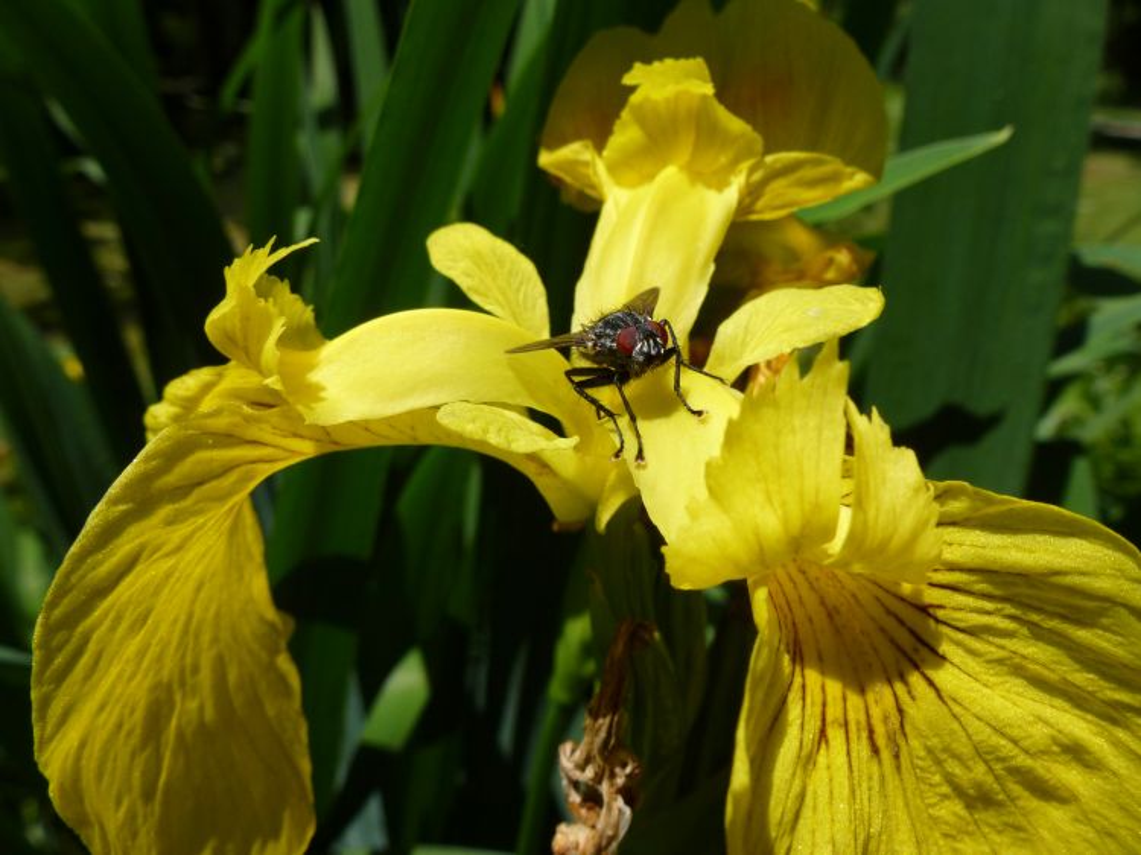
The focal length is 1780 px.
The fly located at (622, 358) width? Reply in plain English. The real-world width of the fly located at (622, 358) is close to 12 mm.
Tell me the distance from the viewpoint to the yellow petal located at (210, 619). Reply in plain English. The yellow petal located at (210, 619) sits 142 mm from the camera.
Which lies at a shorter distance from the camera: the fly located at (622, 358) or the green leaf located at (908, 172)? Reply in plain English. Of the fly located at (622, 358) and the green leaf located at (908, 172), the one in front from the camera's view is the fly.
Now find how far the green leaf located at (908, 172) is from the yellow petal located at (210, 619). Reply in plain English. Going straight from the yellow petal located at (210, 619) to the green leaf located at (908, 172) covers 75 mm.
